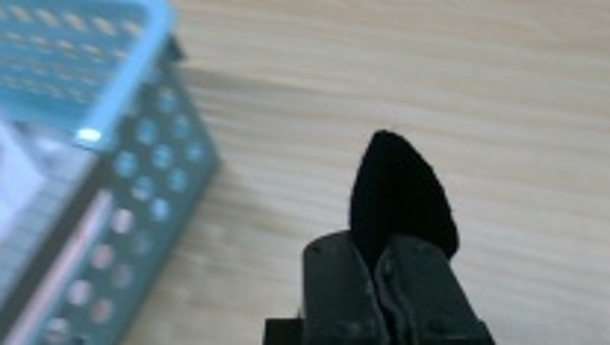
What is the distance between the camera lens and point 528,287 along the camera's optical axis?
0.223 m

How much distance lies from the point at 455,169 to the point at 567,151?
1.71 inches

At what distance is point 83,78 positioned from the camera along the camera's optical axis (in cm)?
28.6

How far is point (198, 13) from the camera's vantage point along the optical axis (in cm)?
35.6

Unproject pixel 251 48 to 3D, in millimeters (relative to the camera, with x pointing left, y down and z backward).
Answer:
(26, -61, -330)

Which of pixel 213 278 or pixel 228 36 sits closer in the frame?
pixel 213 278

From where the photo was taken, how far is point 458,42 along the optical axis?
0.299 m

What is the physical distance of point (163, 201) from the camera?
0.254 metres

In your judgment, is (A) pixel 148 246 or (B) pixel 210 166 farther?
(B) pixel 210 166

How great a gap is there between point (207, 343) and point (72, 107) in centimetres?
14.2

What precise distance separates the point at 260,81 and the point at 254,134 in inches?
1.28

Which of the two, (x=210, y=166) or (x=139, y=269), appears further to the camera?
(x=210, y=166)

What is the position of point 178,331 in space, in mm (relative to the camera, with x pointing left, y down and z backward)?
(49, 62, -245)

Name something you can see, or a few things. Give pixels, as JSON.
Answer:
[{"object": "sock", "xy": [396, 201]}]

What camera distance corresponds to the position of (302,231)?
259 millimetres

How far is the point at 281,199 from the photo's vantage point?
0.888 ft

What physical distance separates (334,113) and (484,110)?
0.065m

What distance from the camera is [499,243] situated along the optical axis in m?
0.236
